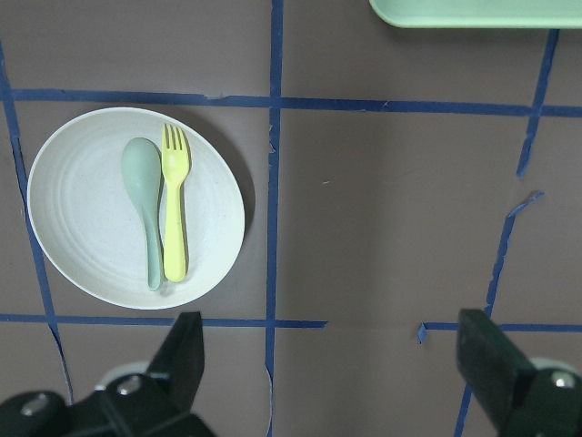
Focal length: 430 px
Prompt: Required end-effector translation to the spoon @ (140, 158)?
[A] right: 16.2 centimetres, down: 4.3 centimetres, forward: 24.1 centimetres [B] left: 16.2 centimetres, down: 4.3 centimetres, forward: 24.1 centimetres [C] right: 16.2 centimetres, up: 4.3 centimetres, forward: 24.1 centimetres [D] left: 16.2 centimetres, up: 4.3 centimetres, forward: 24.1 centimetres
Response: [D] left: 16.2 centimetres, up: 4.3 centimetres, forward: 24.1 centimetres

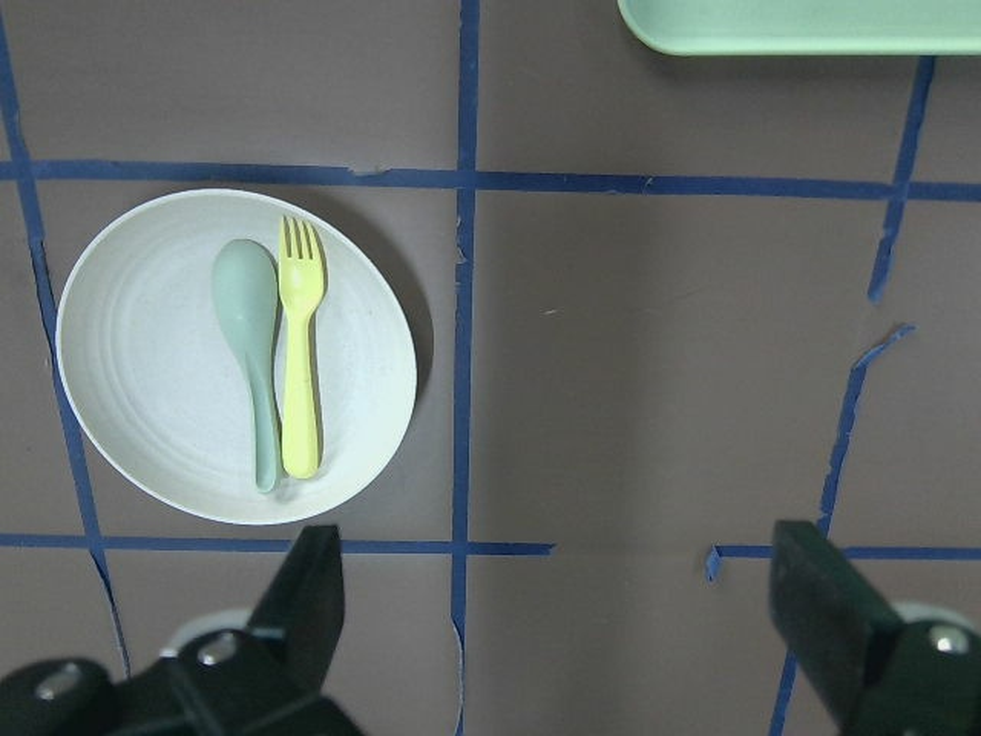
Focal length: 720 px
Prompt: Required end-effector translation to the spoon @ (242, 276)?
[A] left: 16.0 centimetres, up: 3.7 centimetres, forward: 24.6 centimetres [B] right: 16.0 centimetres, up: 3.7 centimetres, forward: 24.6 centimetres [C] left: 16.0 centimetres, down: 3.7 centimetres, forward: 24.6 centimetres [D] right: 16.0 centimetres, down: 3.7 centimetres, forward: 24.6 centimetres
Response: [A] left: 16.0 centimetres, up: 3.7 centimetres, forward: 24.6 centimetres

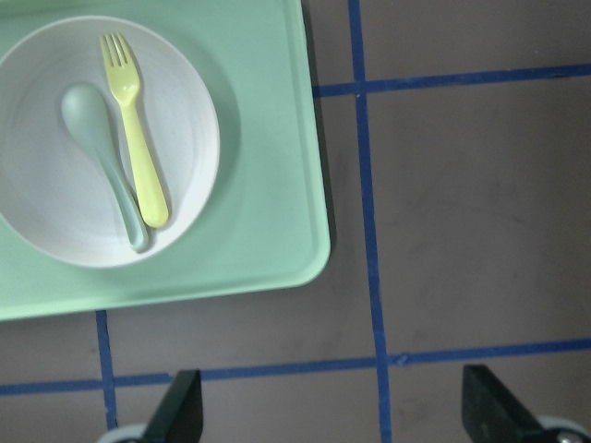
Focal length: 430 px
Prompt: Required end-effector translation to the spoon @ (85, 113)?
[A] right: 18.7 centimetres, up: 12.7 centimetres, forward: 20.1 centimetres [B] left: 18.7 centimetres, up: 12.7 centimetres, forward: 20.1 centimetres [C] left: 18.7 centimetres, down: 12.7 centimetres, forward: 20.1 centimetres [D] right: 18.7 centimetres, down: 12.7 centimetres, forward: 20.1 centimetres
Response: [B] left: 18.7 centimetres, up: 12.7 centimetres, forward: 20.1 centimetres

